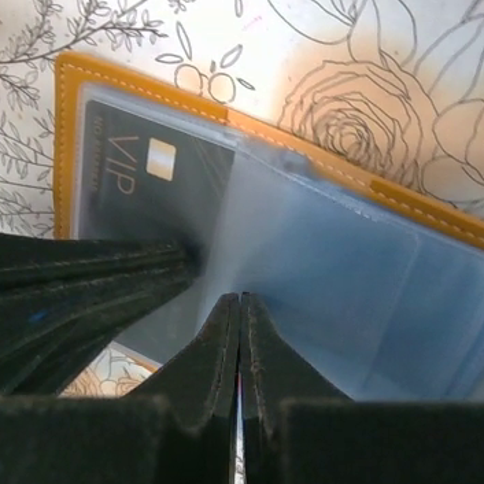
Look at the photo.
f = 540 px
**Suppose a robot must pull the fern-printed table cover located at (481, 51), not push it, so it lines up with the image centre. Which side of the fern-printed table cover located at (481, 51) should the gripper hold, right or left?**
left

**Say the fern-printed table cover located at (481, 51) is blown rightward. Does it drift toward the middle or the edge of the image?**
the edge

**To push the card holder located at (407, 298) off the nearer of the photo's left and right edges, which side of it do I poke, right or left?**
left

